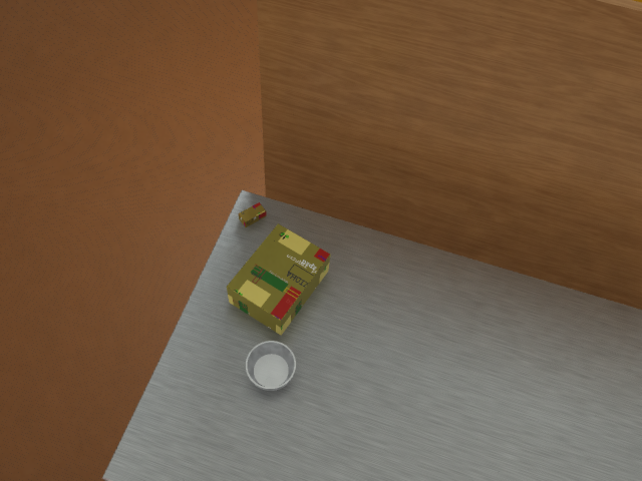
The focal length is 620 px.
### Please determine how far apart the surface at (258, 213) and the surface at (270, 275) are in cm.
17.4 centimeters

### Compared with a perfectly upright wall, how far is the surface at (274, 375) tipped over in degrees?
90 deg

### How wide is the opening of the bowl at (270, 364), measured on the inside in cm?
8.2 centimeters

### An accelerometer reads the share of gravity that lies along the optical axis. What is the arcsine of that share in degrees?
59 deg

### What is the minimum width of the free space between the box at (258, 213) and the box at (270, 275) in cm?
6.4 centimeters

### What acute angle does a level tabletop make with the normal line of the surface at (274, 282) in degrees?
90 deg

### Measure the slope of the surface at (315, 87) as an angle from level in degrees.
90 deg

